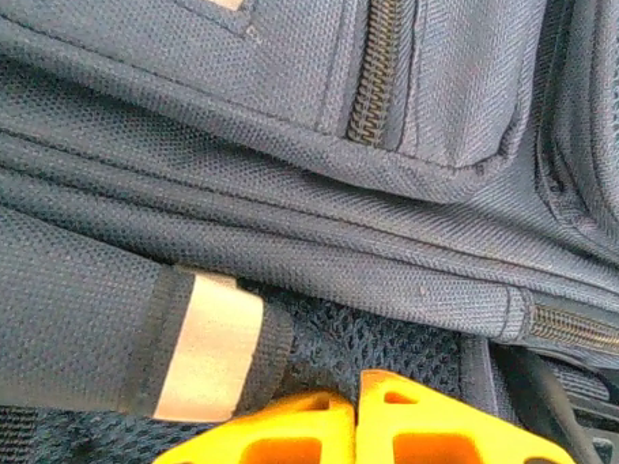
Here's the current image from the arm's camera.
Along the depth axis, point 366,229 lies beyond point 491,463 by 2.7 centimeters.
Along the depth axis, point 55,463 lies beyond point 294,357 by 2.2 centimeters.
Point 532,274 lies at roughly 10.3 centimeters from the camera.
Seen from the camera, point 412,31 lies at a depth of 8.8 centimeters.
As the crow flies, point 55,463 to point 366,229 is 7.3 centimeters.
